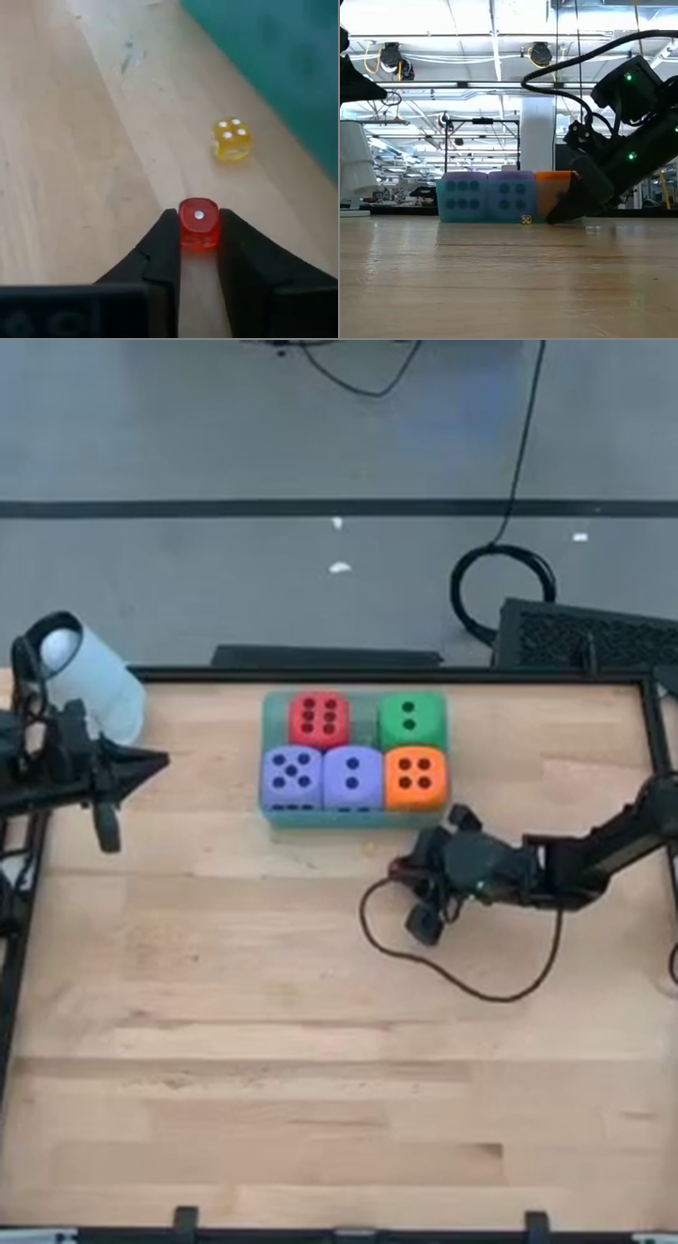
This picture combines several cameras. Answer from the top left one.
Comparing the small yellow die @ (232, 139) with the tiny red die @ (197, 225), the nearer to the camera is the tiny red die.
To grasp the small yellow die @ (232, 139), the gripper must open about 16 mm.
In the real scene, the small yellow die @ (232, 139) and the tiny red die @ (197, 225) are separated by 49 mm, point to point.
